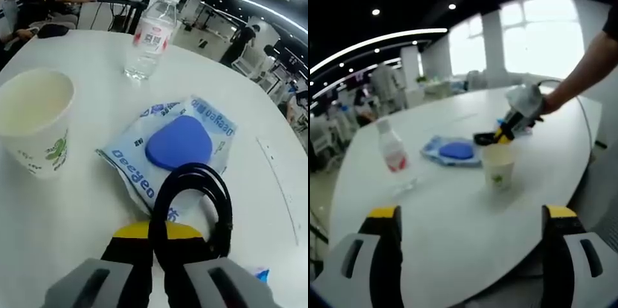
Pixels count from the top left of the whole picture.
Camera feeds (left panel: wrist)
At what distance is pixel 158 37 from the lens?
0.19 meters

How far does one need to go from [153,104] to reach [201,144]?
99 mm

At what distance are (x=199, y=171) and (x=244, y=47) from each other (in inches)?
139.46

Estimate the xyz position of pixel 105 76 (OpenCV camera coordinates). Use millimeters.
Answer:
(-86, -137, 243)

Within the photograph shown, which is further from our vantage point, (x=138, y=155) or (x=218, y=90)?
(x=218, y=90)

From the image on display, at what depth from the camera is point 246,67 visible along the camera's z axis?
209.5cm

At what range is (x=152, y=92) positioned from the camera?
259 millimetres

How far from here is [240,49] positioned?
94.52 inches

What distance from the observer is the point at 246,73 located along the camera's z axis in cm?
211.1

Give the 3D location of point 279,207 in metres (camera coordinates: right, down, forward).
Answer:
(0.248, 0.107, 0.225)

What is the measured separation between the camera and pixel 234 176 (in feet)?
0.72

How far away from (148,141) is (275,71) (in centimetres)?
370.1

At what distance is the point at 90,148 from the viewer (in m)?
0.16

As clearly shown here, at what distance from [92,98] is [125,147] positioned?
10.1cm

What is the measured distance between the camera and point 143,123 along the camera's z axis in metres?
0.20

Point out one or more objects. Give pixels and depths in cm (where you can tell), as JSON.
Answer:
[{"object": "paper cup", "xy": [36, 121], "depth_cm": 11.0}, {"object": "black cable coil", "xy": [190, 202]}, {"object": "white table", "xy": [21, 225]}, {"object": "blue-and-white packet", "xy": [129, 152], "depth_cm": 16.3}, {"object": "water bottle", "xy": [151, 36]}]

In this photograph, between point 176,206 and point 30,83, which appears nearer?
point 30,83

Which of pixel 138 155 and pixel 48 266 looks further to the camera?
pixel 138 155
